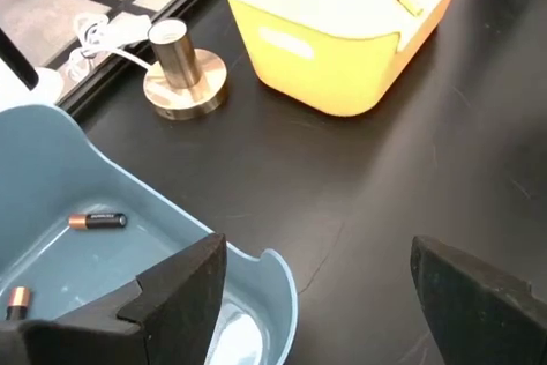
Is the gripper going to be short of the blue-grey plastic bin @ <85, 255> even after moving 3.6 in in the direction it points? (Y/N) Y
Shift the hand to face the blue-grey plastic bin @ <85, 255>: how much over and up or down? 7.9 in to the left, 4.9 in down
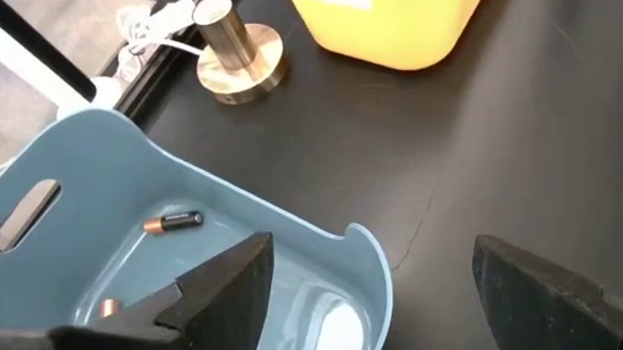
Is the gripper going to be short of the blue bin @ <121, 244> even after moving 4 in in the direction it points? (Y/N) Y
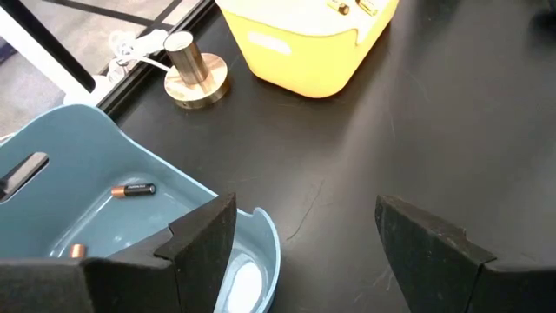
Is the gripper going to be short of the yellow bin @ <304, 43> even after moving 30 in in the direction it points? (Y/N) N
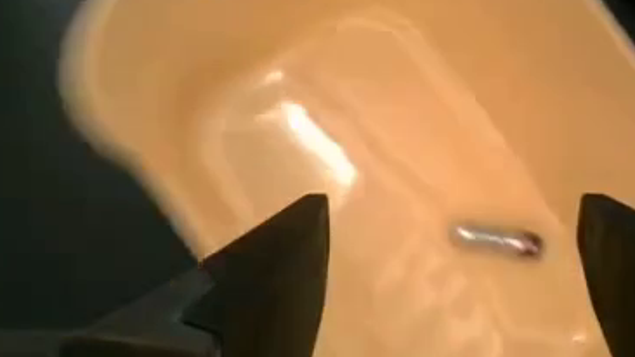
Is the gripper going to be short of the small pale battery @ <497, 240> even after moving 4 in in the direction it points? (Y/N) Y
